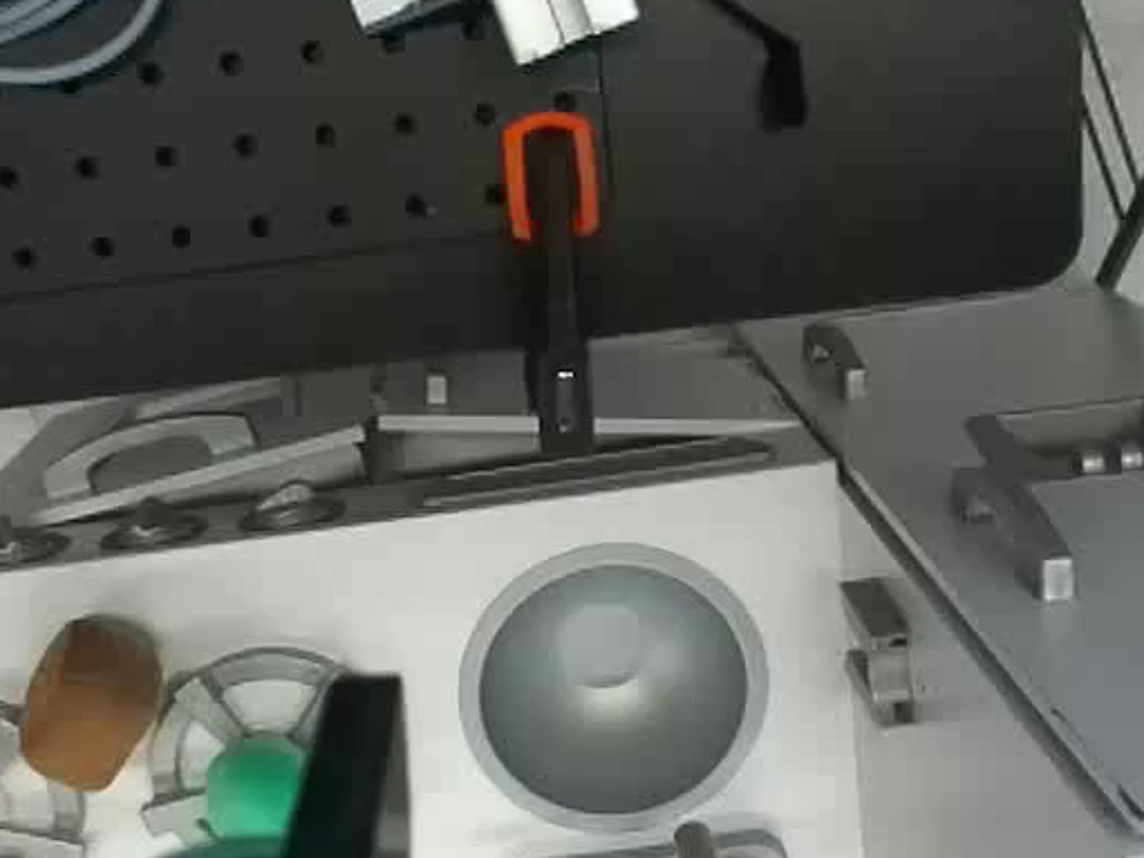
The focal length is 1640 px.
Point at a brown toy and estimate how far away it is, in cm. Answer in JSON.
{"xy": [92, 686], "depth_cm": 79.2}
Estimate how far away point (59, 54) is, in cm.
63.6
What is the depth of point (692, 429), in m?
0.892
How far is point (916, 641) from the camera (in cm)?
70.2
